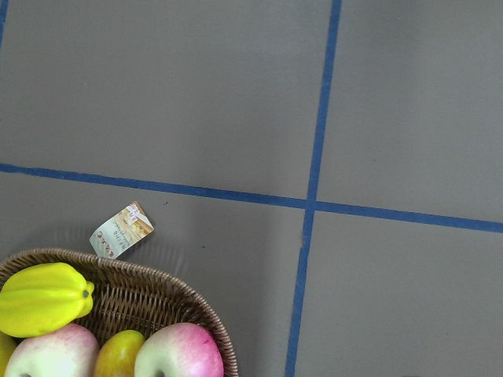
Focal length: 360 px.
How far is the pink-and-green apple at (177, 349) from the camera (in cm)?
32.3
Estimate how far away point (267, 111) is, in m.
0.40
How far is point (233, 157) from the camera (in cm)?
39.8
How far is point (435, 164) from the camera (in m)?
0.37
